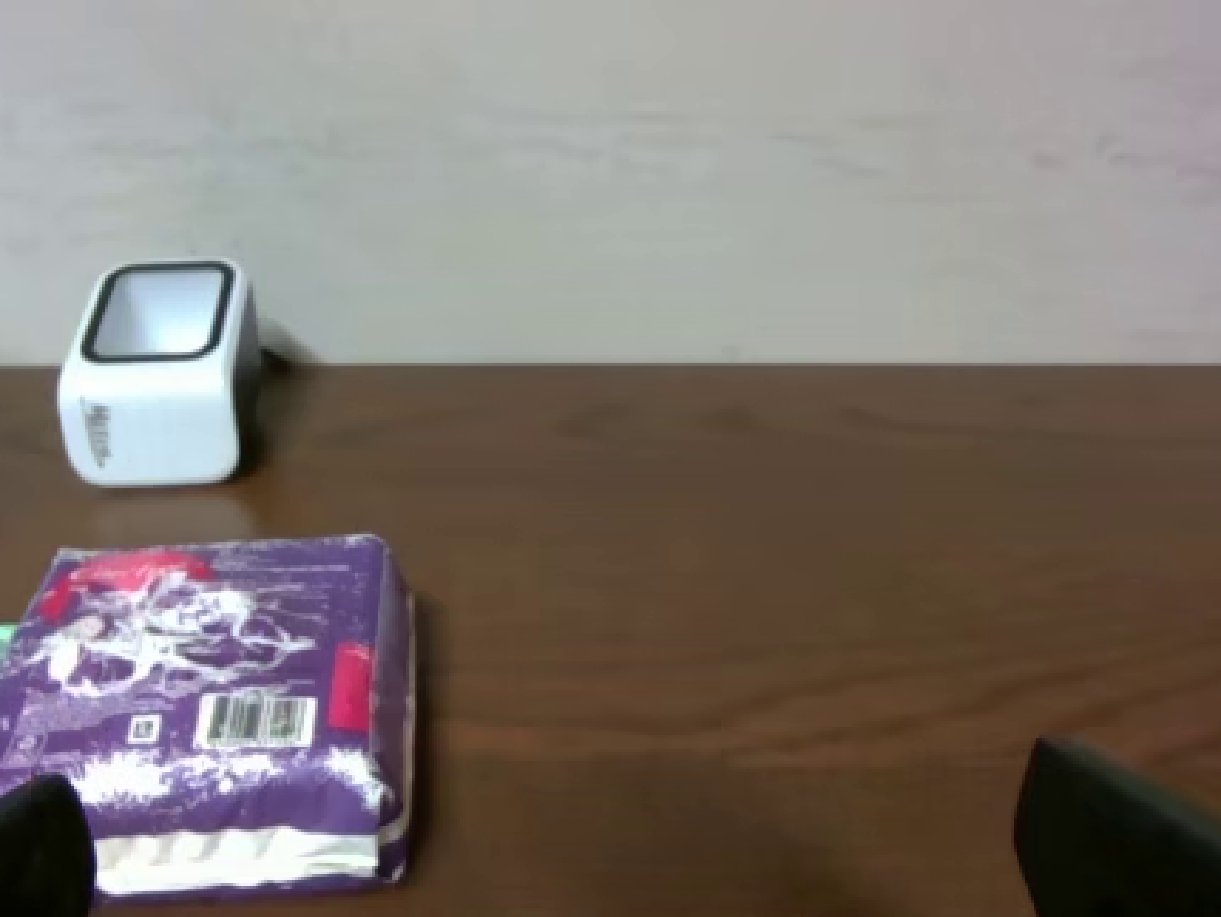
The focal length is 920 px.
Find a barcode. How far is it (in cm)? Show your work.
Location: (245, 719)
Opposite edges: (200, 721), (313, 721)
Size in the image = 313 - 200 = 113 px
Actual size ≈ 3.1 cm
Depth = focal length × actual size / size in the image = 920 × 3.1 / 113 = 25.2 cm
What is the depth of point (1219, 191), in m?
0.537
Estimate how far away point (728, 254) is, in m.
0.569
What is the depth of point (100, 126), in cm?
54.4
